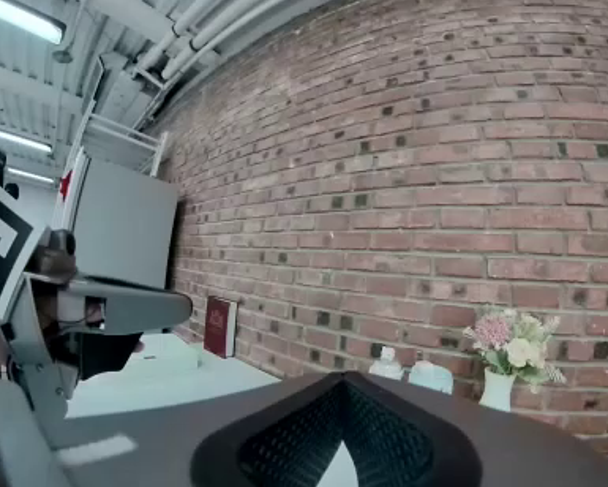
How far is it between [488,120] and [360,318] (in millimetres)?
625

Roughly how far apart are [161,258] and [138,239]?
6.21 inches

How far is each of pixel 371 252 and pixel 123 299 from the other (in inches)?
21.89

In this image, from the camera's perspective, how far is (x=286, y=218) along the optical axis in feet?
2.70

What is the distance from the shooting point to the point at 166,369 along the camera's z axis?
664 mm

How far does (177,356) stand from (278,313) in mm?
361

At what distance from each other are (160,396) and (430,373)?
68.1 cm

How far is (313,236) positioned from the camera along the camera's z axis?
741 mm

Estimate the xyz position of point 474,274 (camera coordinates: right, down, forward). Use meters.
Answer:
(0.377, 0.067, 0.443)

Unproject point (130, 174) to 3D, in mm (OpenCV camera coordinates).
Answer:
(-864, -339, 1063)

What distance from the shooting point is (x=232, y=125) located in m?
1.19

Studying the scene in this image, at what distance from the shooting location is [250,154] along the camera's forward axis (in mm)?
1034

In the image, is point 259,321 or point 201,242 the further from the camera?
point 201,242

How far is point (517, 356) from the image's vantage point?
0.24 m

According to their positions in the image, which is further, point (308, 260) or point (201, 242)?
point (201, 242)

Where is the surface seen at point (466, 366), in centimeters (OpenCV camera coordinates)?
(35.6, 27.6, 41.5)

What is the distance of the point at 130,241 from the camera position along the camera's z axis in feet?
3.54

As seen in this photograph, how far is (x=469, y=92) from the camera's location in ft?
1.64

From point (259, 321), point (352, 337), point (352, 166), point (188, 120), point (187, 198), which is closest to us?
point (352, 337)

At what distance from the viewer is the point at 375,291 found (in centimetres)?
58.6

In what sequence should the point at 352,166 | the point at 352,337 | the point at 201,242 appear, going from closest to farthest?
1. the point at 352,337
2. the point at 352,166
3. the point at 201,242

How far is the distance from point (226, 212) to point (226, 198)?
0.234 ft

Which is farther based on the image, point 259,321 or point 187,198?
point 187,198
